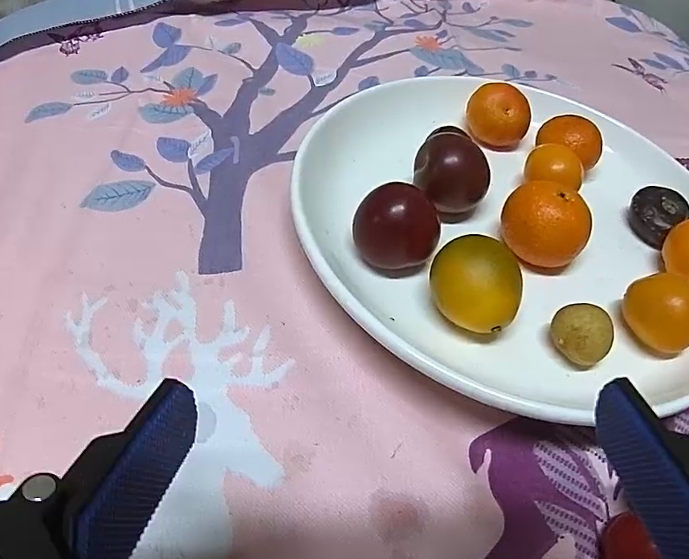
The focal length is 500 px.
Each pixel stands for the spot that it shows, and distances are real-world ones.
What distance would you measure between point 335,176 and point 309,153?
0.021 metres

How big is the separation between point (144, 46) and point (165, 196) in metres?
0.219

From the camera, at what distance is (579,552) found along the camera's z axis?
0.148 meters

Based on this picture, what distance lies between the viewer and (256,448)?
176 mm

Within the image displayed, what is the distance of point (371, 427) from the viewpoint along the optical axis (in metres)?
0.183

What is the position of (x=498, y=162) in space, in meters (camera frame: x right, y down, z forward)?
(0.097, -0.074, 0.296)

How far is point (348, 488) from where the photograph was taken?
168 mm

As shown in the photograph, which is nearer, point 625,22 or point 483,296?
point 483,296

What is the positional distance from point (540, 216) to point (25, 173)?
308 mm

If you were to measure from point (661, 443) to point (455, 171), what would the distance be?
0.584ft

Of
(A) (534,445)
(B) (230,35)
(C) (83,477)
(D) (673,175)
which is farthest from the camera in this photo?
(B) (230,35)

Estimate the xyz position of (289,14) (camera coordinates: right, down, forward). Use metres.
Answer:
(-0.061, -0.266, 0.448)

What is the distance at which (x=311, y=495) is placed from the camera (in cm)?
16.6

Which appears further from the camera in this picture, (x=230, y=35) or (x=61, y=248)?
(x=230, y=35)

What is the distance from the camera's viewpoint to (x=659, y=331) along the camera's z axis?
184 millimetres

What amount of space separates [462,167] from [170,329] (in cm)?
15.7

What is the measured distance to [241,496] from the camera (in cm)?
16.3

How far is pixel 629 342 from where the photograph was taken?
0.670 feet

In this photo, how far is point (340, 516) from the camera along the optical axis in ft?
0.528

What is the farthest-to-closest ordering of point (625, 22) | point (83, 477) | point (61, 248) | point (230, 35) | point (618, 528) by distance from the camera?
point (625, 22), point (230, 35), point (61, 248), point (618, 528), point (83, 477)

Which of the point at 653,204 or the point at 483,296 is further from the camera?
the point at 653,204

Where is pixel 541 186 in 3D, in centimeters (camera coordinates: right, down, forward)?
(9.4, -4.4, 22.1)

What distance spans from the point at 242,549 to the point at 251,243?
0.144m
